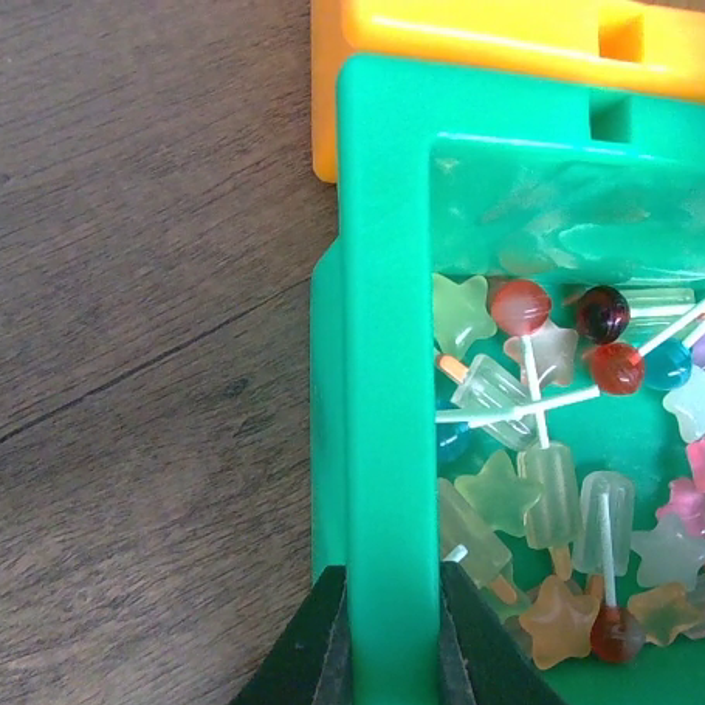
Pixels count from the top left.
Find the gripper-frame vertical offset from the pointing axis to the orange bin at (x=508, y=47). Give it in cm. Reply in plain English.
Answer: The up/down move of the end effector in its own frame that lines it up with the orange bin at (x=508, y=47) is 7.7 cm up.
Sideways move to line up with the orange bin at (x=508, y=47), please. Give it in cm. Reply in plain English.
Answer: Laterally, the orange bin at (x=508, y=47) lies away from the gripper tips by 1.4 cm to the right.
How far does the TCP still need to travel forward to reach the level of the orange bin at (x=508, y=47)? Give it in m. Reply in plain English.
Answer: In the gripper's forward direction, the gap from the tips to the orange bin at (x=508, y=47) measures 0.016 m.
